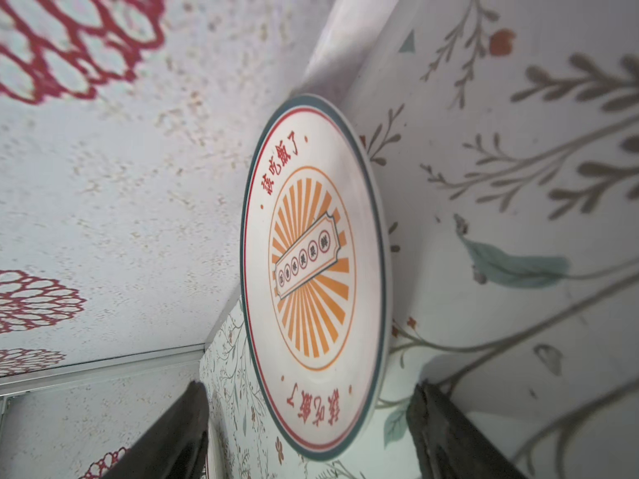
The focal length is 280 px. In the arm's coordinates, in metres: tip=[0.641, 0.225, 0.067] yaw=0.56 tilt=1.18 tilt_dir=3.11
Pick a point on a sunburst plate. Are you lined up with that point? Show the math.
Sunburst plate: at (315, 276)
Going straight down, the gripper lands at: (365, 387)
Offset right in the picture: about -0.053 m
Offset up in the picture: about 0.037 m
Picture right, in the arm's axes = (cos(yaw), sin(yaw)) = (cos(0.56), sin(0.56)) = (0.847, 0.531)
Picture up, in the arm's axes = (-sin(yaw), cos(yaw)) = (-0.531, 0.847)
Move = offset right * picture right + offset up * picture up = -0.053 * (0.847, 0.531) + 0.037 * (-0.531, 0.847) = (-0.065, 0.003) m
Target = tip + move = (0.641, 0.225) + (-0.065, 0.003) = (0.576, 0.228) m
Distance to move = sqrt((-0.065)^2 + 0.003^2) = 0.065 m
Lined up (within 0.02 m)? 0.065 >= 0.02, so no
